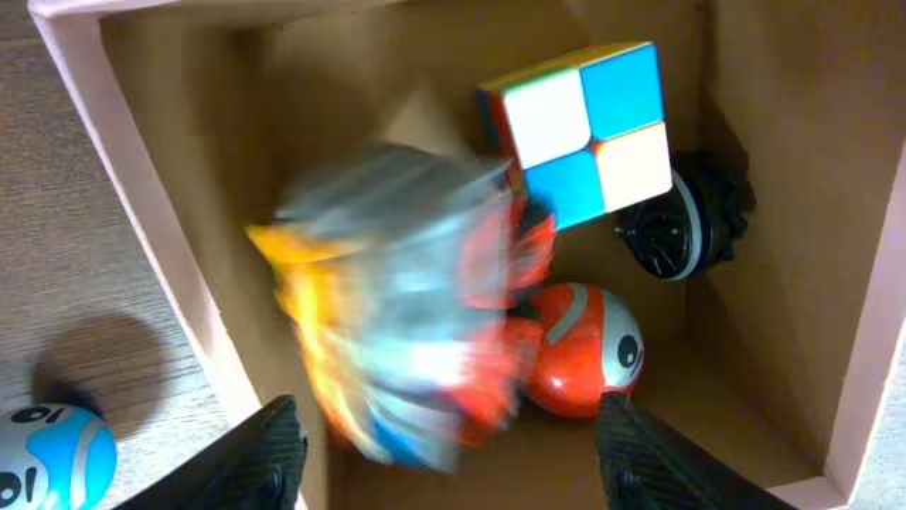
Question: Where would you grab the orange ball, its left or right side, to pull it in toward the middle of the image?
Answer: Left

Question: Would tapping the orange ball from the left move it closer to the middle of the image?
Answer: No

